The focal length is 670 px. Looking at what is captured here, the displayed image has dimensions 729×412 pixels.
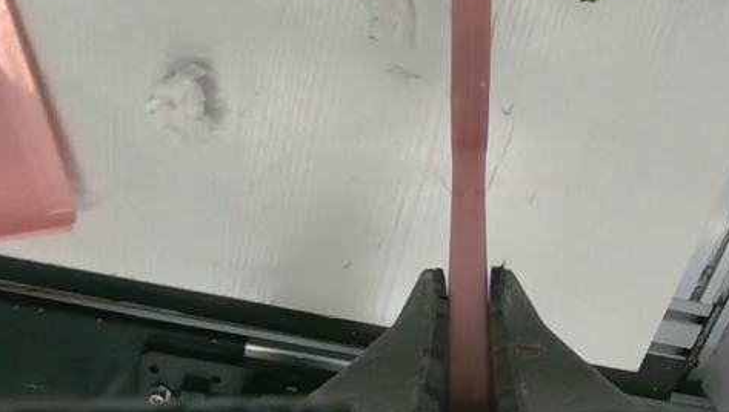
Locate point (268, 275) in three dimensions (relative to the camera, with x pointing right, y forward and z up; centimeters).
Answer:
(-5.7, 42.6, -4.3)

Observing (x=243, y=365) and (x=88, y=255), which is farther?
(x=243, y=365)

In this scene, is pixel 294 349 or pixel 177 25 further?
pixel 294 349

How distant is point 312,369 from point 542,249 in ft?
0.582

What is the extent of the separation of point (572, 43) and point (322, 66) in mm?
134

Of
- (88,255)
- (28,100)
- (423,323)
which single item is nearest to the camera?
(423,323)

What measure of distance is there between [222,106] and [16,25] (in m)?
0.106

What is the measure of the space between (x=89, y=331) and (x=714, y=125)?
1.343 ft

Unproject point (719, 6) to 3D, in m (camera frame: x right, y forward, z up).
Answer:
(0.185, 0.321, 0.105)

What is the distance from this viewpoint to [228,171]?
1.298 ft

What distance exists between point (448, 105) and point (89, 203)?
21.7 centimetres

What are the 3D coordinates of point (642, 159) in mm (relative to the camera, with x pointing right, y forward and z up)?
(161, 364, 27)

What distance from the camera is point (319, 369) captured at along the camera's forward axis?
1.519 ft

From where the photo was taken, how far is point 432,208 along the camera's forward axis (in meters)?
0.393

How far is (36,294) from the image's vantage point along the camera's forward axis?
1.515 feet

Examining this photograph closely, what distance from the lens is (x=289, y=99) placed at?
1.218 ft

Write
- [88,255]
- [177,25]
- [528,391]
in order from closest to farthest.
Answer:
[528,391] → [177,25] → [88,255]

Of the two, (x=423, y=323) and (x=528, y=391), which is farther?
(x=423, y=323)

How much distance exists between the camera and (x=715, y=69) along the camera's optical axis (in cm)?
33.6

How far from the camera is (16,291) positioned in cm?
46.2

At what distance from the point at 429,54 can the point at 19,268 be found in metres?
0.289

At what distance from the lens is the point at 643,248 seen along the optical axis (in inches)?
15.38

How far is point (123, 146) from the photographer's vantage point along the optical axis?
0.396 meters
